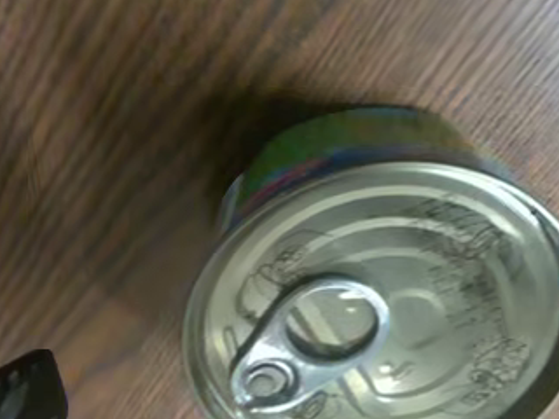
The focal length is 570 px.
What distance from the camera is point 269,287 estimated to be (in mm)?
103

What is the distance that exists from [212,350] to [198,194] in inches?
1.44

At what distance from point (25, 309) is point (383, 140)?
0.329ft

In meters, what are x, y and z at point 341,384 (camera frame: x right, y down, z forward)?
(0.013, 0.035, 0.114)

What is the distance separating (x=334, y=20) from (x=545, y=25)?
43 millimetres

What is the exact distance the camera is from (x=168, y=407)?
163 millimetres

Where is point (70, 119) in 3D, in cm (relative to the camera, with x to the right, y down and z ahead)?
(-4.2, -1.9, 12.3)

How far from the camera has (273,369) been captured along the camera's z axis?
11.2 cm

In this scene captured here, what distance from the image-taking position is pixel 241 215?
98 mm

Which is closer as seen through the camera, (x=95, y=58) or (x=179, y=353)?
(x=95, y=58)

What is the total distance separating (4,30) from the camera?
0.12 meters

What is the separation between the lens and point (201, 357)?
0.360ft

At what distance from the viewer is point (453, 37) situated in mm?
109

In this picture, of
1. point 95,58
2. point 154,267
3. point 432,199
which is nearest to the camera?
point 432,199

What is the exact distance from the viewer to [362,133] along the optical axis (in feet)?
0.34

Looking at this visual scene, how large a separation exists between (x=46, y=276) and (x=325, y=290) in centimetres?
7.4

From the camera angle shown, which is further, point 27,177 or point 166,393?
point 166,393

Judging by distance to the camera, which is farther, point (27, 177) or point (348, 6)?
point (27, 177)

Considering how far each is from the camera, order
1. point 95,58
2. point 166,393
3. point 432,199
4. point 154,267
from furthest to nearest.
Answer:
point 166,393, point 154,267, point 95,58, point 432,199

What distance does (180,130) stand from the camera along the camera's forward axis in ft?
0.40

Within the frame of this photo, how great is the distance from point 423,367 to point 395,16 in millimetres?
70

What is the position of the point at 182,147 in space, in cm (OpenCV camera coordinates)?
(-2.0, -1.3, 12.5)

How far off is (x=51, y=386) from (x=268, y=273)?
0.04 m
